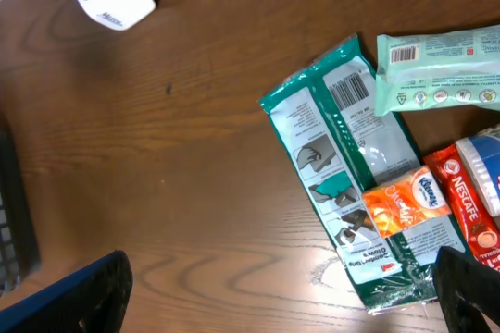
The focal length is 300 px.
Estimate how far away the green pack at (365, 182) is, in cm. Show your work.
Real size ≈ 13.3 cm
Endpoints: (314, 209), (418, 155)
Size in the image = sqrt((418 - 314)^2 + (209 - 155)^2) = 117 px
Depth = focal length * real size / size in the image = 300 * 13.3 / 117 = 34.1 cm
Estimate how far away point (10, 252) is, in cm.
60.3
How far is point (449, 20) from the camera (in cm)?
30.1
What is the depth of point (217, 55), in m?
0.41
